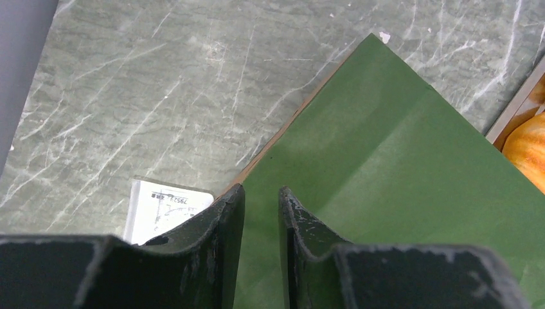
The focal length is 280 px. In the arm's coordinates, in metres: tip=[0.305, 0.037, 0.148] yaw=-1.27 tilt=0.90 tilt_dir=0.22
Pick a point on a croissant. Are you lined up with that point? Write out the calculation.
Croissant: at (523, 150)
Going straight down, the gripper lands at: (257, 183)
Gap right in the picture ≈ 0.288 m
Gap up in the picture ≈ 0.028 m
Picture right, in the arm's axes = (cos(yaw), sin(yaw)) = (cos(-1.27), sin(-1.27)) = (0.296, -0.955)
Picture up, in the arm's axes = (-sin(yaw), cos(yaw)) = (0.955, 0.296)
Move = gap right × picture right + gap up × picture up = 0.288 × (0.296, -0.955) + 0.028 × (0.955, 0.296) = (0.112, -0.267) m
Goal = tip + move = (0.305, 0.037) + (0.112, -0.267) = (0.417, -0.230) m
Length of the move = √(0.112² + (-0.267)²) = 0.290 m
Lined up (within 0.02 m)? 0.290 ≥ 0.02, so no
